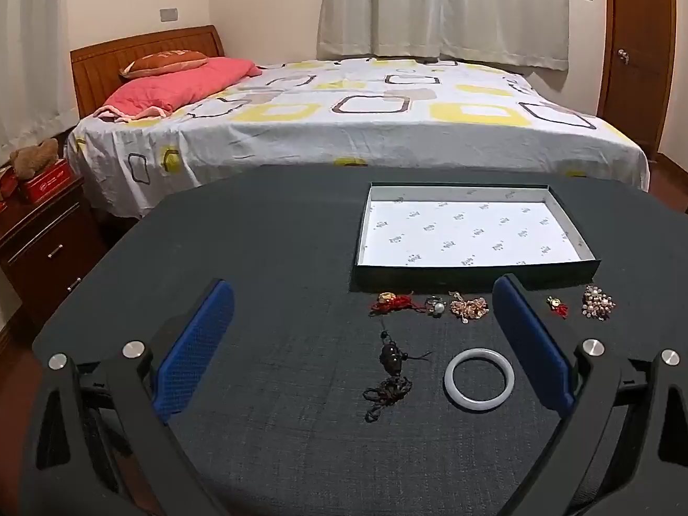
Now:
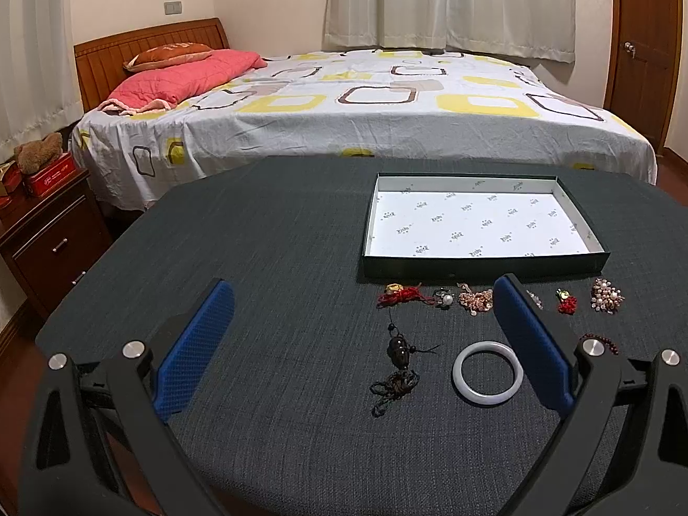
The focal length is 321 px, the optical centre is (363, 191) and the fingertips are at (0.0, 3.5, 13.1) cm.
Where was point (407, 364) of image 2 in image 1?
[400, 371]
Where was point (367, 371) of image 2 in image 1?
[360, 377]
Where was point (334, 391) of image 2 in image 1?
[327, 397]
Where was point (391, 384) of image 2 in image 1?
[384, 390]
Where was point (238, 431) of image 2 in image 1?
[233, 436]
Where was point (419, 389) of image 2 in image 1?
[411, 395]
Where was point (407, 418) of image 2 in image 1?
[400, 424]
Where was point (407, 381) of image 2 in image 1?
[400, 387]
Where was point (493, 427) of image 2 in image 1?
[484, 432]
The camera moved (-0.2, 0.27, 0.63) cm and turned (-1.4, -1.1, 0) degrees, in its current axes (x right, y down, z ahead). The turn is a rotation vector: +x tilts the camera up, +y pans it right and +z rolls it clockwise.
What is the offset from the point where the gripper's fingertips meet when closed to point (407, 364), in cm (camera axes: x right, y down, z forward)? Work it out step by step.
Same point in image 1: (400, 371)
Lens distortion: too large to triangulate
Depth ≈ 26.9 cm
Right of the camera ≈ 4.2 cm
Down from the camera ≈ 16.4 cm
Offset = (right, down, depth) - fingertips = (4.2, 16.4, 26.9) - (0.0, 3.5, 13.1) = (4.2, 12.9, 13.8) cm
If I closed now, would that point be between the fingertips? no
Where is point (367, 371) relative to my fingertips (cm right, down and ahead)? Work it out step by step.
Same point in image 1: (360, 377)
Lens distortion: too large to triangulate
Depth ≈ 26.8 cm
Right of the camera ≈ 0.4 cm
Down from the camera ≈ 16.9 cm
Offset = (right, down, depth) - fingertips = (0.4, 16.9, 26.8) - (0.0, 3.5, 13.1) = (0.4, 13.4, 13.7) cm
If I closed now, would that point be between the fingertips? no
